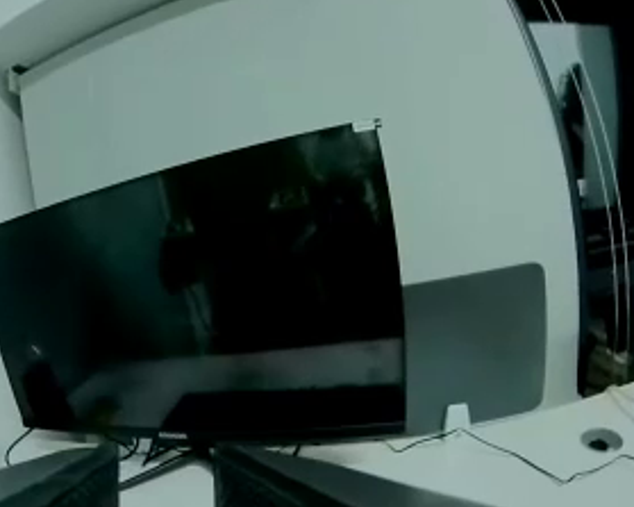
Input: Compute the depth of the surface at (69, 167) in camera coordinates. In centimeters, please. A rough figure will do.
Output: 71 centimeters.
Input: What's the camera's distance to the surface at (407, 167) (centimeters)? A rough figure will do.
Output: 76 centimeters.
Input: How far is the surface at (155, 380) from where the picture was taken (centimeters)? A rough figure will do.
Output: 41 centimeters.
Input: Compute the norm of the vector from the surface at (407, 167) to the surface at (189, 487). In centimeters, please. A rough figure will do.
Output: 72 centimeters.
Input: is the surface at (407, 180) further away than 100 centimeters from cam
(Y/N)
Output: N.
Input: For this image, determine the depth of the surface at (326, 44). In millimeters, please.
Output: 747 millimeters.
